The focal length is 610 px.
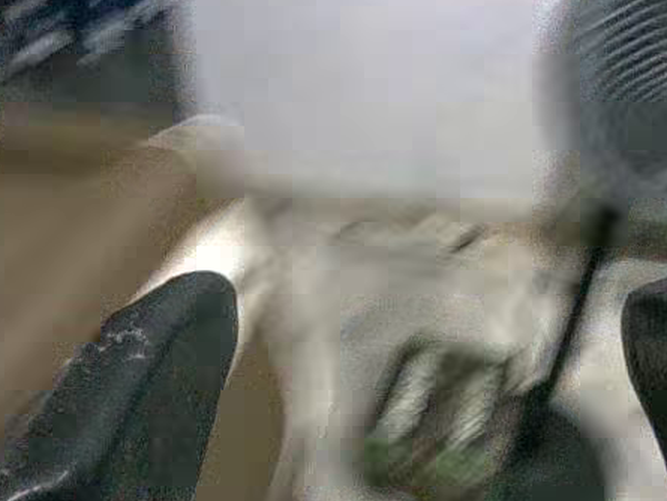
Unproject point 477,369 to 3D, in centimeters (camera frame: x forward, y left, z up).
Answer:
(85.4, -20.6, -17.2)

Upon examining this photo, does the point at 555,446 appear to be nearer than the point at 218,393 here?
No

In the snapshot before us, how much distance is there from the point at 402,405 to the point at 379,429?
4.7 cm

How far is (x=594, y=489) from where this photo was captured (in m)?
0.847

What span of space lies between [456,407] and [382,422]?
10.2 cm

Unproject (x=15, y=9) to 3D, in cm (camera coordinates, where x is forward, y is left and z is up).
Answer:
(84.1, 40.8, 31.0)

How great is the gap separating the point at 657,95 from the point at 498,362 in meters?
0.480

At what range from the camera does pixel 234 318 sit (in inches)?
4.19

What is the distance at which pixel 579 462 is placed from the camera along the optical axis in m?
0.878

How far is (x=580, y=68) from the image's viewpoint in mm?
478

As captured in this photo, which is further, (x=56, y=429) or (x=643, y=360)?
(x=643, y=360)

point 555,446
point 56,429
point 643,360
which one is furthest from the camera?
point 555,446

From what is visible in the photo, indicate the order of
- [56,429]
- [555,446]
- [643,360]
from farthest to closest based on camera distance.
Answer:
[555,446] → [643,360] → [56,429]

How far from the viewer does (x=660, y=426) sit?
8.5 centimetres

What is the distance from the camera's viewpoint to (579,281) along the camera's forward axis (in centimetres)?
71.9

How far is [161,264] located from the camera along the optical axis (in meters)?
0.249

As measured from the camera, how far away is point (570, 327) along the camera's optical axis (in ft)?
2.467

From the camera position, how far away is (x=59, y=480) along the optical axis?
0.056 meters

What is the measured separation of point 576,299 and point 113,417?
74.4 cm

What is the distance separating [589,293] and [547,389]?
16.5cm

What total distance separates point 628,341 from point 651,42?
457mm

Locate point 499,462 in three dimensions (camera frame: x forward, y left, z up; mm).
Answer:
(789, -222, -284)
